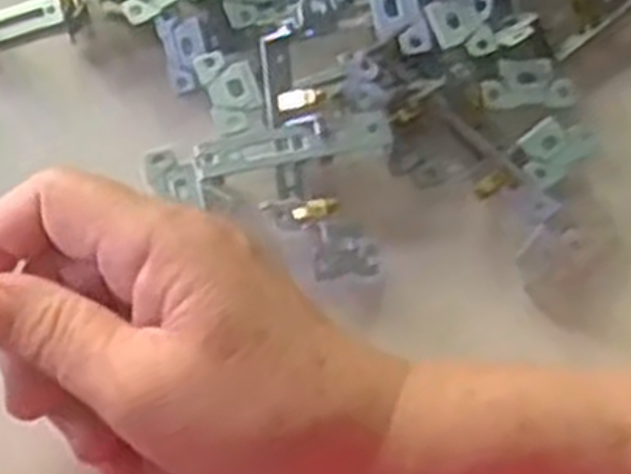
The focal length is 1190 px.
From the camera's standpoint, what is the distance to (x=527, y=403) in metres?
0.34

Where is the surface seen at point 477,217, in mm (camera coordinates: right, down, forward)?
(58, -7, 424)

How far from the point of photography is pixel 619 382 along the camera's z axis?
346 mm

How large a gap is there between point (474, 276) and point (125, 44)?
15.8 centimetres

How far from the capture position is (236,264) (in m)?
0.34

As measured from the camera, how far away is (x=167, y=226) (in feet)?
1.12

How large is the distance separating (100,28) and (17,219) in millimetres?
122

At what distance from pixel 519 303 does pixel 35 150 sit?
181 millimetres

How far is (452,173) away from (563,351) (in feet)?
0.24

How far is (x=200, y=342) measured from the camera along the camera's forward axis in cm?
32.6

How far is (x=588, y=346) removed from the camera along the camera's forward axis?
41.2 centimetres

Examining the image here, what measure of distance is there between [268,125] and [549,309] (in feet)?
0.38

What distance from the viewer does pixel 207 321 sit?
32.8cm

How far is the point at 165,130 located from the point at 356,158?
7.0cm

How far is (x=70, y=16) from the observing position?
0.44 metres

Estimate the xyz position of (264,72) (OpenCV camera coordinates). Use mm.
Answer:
(-18, -58, 419)

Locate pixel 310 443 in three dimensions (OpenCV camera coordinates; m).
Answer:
(-0.001, 0.055, 0.327)

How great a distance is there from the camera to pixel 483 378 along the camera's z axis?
0.35 meters
